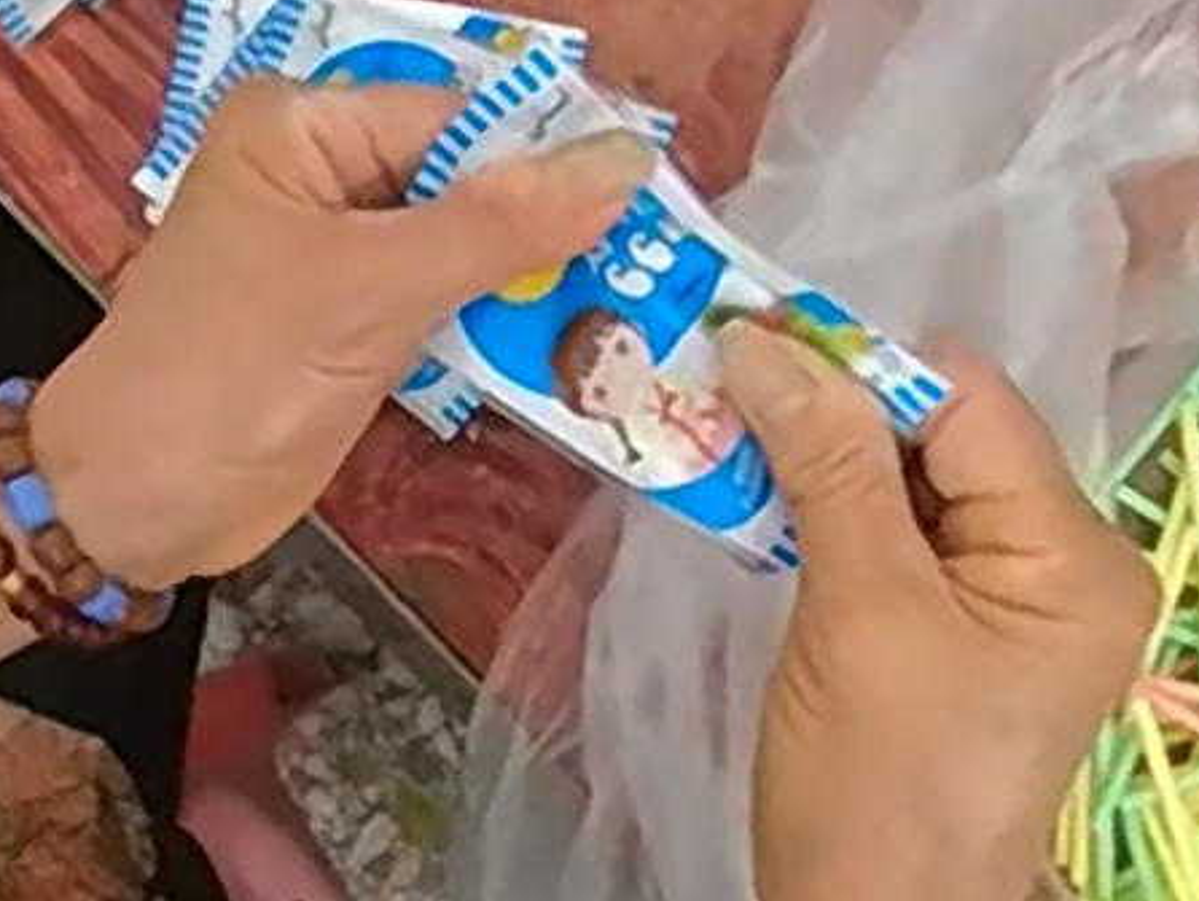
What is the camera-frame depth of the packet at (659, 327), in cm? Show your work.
Edge pixels: (501, 66), (921, 436)
Physical span across the view ≈ 10.3 cm
Span in pixels = √((921 − 501)² + (436 − 66)²) = 560 px
Focal length ≈ 1780 px
Distance from the camera = focal length × physical span / span in pixels = 1780 × 10.3 / 560 = 32.7 cm
